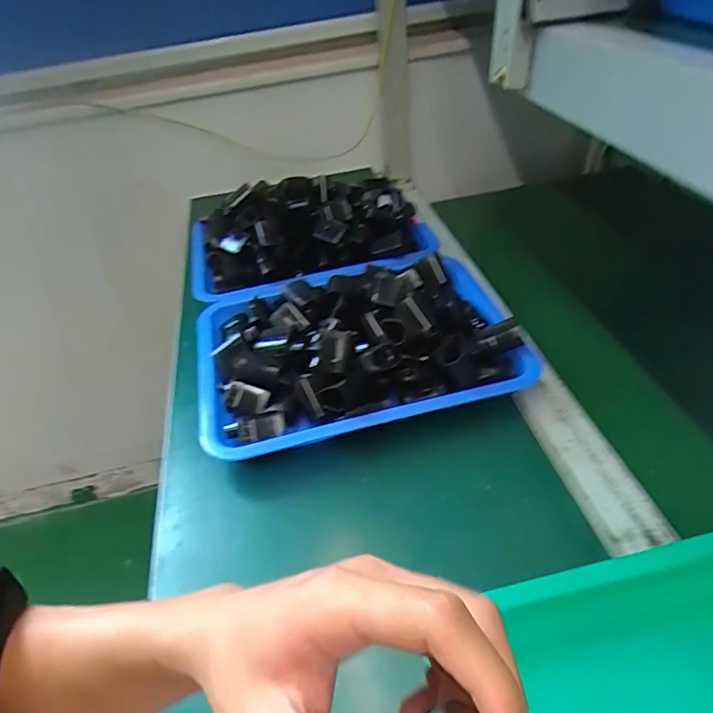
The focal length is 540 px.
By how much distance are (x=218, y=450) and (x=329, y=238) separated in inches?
13.74

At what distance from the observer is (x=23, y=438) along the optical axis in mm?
1310

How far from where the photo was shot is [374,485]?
46.6cm

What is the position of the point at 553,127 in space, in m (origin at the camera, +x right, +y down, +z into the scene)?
(0.378, -0.440, 1.034)

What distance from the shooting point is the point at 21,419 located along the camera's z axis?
126.7 centimetres

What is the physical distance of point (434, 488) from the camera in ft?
1.489

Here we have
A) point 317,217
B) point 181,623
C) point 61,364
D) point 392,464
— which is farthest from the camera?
point 61,364

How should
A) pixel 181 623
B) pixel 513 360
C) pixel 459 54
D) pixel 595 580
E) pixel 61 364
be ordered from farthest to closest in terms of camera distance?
pixel 61 364 → pixel 459 54 → pixel 513 360 → pixel 595 580 → pixel 181 623

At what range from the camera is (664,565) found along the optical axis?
13.16 inches

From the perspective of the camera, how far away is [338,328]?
0.545 meters

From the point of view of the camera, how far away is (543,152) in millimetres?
1065

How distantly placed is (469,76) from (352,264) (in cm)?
52.1

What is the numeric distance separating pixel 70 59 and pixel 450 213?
2.063 feet

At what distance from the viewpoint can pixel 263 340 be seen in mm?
583

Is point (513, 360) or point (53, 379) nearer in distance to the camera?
point (513, 360)

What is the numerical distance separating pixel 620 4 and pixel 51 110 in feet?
2.535

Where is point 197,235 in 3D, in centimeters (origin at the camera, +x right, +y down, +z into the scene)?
(-24.0, -18.3, 81.4)

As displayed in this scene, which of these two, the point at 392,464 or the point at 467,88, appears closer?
the point at 392,464

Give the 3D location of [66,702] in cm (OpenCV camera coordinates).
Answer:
(-14.1, 16.9, 26.3)

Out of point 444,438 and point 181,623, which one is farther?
point 444,438

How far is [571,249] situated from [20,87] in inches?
36.62

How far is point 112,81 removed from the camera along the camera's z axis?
0.861 m

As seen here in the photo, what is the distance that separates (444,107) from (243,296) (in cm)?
60.1
